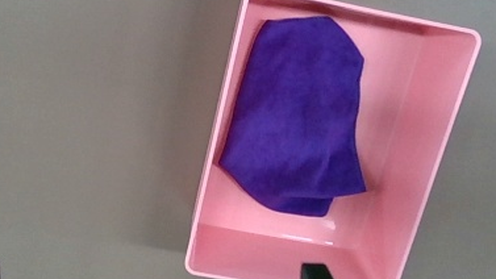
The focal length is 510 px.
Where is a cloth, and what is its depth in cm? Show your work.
Pixel: (297, 116)
Opposite edges: (290, 19), (292, 214)
Apparent size = sqrt((292 - 290)**2 + (214 - 19)**2) = 195 px
True size ~ 24.0 cm
Depth = focal length * true size / apparent size = 510 * 24.0 / 195 = 62.8 cm
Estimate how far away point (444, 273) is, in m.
0.673
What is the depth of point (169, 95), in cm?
61.3
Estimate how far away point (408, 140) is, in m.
0.592
